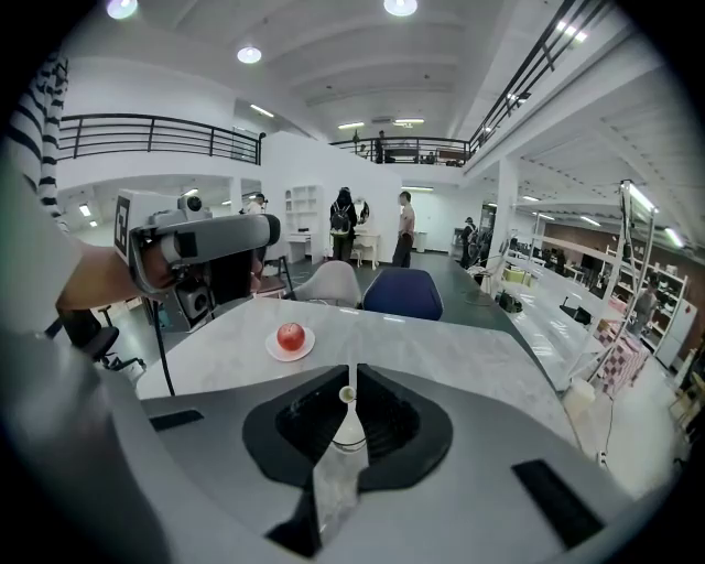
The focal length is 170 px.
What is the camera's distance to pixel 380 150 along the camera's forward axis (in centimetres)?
432.7

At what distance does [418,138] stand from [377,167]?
7.329 feet

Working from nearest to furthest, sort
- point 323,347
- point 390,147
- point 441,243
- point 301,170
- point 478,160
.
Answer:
point 323,347 → point 478,160 → point 301,170 → point 390,147 → point 441,243

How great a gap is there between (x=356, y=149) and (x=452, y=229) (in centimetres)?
417.7

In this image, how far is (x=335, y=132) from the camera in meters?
6.09

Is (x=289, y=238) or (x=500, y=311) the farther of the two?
(x=289, y=238)

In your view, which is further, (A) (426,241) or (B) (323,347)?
(A) (426,241)

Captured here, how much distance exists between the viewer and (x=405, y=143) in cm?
400.8

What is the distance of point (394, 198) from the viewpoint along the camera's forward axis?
11.342 feet

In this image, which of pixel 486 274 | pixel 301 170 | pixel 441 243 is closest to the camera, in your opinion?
pixel 486 274

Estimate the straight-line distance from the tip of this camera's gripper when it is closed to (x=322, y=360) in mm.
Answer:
361

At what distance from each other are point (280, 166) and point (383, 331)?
190.95 inches

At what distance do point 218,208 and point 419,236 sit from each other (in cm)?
889.2

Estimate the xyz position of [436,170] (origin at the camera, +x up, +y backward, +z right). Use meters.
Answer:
(3.143, -3.824, 2.318)

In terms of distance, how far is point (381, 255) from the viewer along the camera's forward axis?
12.754ft

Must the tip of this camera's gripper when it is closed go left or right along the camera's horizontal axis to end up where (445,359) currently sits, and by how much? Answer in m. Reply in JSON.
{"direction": "right", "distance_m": 0.273}

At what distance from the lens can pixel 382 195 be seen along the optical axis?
11.308ft

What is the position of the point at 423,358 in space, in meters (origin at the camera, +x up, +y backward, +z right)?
(-0.217, -0.429, 0.200)

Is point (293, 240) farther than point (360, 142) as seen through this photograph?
No

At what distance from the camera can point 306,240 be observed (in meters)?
3.47

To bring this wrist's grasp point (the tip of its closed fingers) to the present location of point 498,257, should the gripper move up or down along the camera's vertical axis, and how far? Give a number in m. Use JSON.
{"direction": "up", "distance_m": 0.469}

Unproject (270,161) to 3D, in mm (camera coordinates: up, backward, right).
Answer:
(3302, -3640, -2259)

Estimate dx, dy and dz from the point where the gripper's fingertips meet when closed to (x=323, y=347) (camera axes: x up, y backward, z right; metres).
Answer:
(-0.140, -0.364, -0.083)

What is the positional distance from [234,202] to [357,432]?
16.644ft

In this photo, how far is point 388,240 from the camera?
3746mm

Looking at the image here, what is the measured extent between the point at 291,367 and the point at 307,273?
3021mm

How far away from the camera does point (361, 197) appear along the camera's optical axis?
137.93 inches
